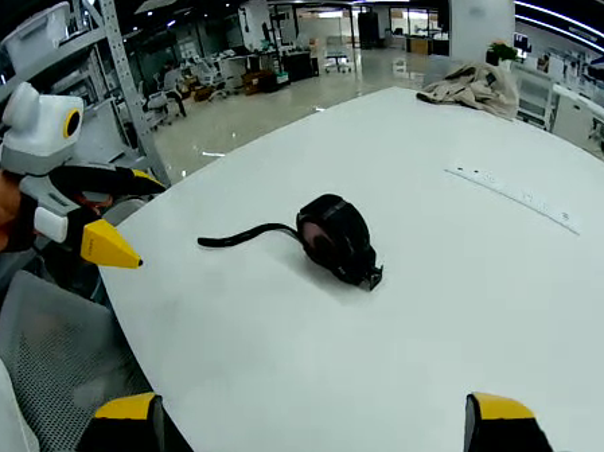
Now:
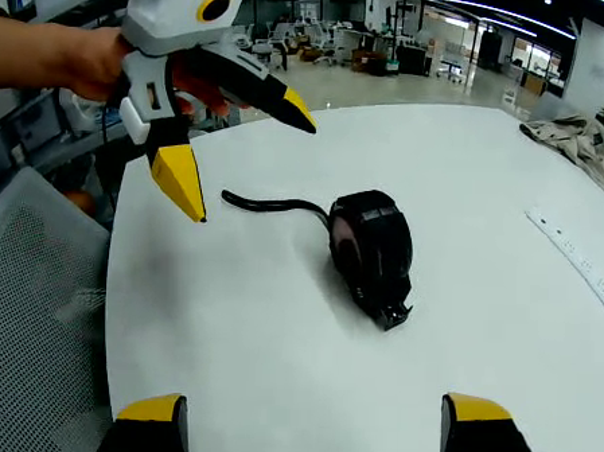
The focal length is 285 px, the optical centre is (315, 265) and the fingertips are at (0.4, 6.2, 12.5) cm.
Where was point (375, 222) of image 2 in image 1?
[334, 216]
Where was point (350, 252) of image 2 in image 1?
[324, 244]
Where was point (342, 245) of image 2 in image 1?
[316, 241]
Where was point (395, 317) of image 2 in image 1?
[374, 278]
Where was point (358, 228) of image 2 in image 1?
[324, 224]
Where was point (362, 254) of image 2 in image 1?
[335, 242]
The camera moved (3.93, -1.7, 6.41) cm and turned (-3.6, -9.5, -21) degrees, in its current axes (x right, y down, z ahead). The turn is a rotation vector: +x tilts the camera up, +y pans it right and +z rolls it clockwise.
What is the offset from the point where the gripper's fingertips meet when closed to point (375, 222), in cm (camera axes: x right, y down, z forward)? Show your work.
In image 1: (334, 216)
Lens distortion: small
With the camera's turn undone = (334, 216) rotated by (3.6, 9.5, 21) degrees = (402, 215)
Shift in x = 402 - 375 = 27 px
Pixels from centre = 402 - 315 = 87 px
Depth = (focal length × move right - pixels from centre × move ahead) / shift = (285 × 3.93 - 87 × 6.41) / 27 = (1120.05 - 557.67) / 27 = 562.38 / 27 = 20.8 cm
Right of the camera = (x - centre x) × depth / focal length = (375 - 315) × 20.8 / 285 = 4.4 cm
Down from the camera = (y - centre y) × depth / focal length = (222 - 265) × 20.8 / 285 = -3.1 cm
From the fingertips = (right, down, depth) - fingertips = (4.4, -3.1, 20.8) - (0.4, 6.2, 12.5) = (4.0, -9.3, 8.3) cm
Would the fingertips close on that exact spot? no
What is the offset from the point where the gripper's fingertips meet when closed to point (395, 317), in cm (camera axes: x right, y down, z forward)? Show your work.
In image 1: (374, 278)
Lens distortion: too large to triangulate
Depth by eye ≈ 23.0 cm
Right of the camera ≈ 6.7 cm
Down from the camera ≈ 4.4 cm
From the fingertips = (right, down, depth) - fingertips = (6.7, 4.4, 23.0) - (0.4, 6.2, 12.5) = (6.3, -1.8, 10.5) cm
Would the fingertips close on that exact spot? no
